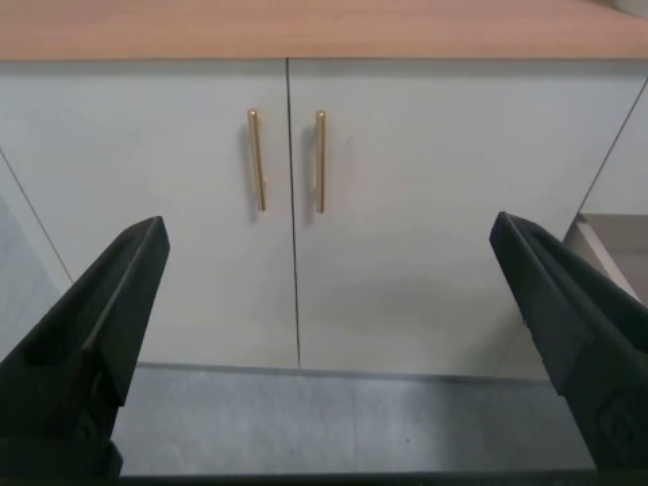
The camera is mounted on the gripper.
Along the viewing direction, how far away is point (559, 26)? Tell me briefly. 0.528 m or so.
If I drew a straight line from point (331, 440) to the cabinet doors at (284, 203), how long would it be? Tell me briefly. About 0.574 m.
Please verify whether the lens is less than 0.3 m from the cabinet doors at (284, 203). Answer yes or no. No.
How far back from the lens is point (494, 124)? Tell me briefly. Maybe 0.556 m.
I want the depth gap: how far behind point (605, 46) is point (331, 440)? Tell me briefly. By about 0.461 m.
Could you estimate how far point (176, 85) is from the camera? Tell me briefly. 0.521 m or so.
